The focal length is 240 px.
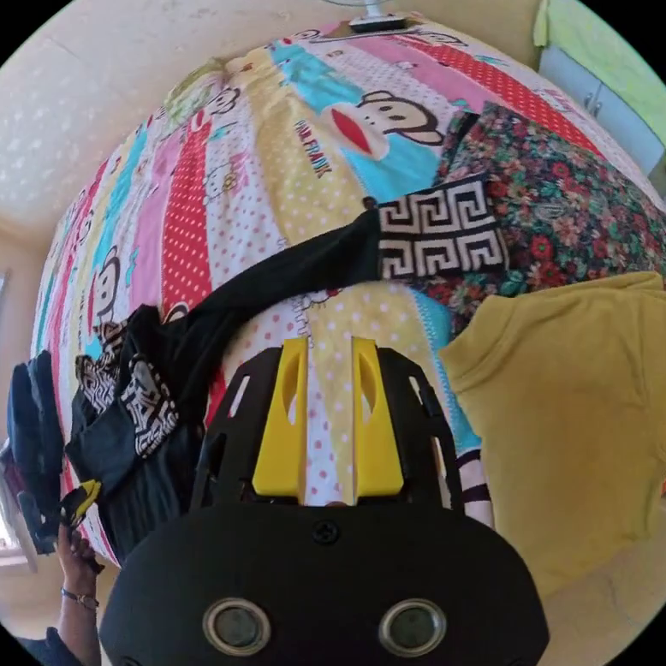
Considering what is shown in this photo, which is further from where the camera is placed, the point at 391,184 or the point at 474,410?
the point at 391,184

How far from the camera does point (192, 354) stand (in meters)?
0.23

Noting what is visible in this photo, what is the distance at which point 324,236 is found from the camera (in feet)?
0.71

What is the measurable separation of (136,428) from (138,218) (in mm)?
411

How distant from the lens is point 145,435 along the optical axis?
0.767 feet

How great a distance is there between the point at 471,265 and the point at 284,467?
0.19 m

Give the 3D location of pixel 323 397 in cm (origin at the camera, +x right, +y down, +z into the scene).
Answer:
(-0.8, 5.6, 20.3)

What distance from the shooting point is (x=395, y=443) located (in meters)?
0.07

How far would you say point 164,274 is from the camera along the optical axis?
29.3 centimetres

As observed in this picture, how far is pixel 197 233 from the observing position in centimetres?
28.5

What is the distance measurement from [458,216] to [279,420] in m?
0.21

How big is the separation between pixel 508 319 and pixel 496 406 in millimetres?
60

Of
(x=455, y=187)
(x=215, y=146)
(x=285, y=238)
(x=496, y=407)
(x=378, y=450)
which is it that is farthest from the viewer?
(x=215, y=146)

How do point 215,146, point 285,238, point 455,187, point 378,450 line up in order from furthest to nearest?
point 215,146 → point 285,238 → point 455,187 → point 378,450

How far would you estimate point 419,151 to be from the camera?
0.22 metres

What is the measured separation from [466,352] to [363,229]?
0.13m

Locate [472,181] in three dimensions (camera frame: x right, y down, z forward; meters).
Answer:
(0.133, -0.145, 0.181)

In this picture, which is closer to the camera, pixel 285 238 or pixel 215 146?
pixel 285 238

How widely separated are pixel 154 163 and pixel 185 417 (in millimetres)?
644

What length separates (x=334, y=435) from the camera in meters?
0.19

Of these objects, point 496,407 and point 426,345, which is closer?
point 496,407

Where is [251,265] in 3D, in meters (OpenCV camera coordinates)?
(-0.089, -0.075, 0.250)

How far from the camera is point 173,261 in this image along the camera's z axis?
292 mm
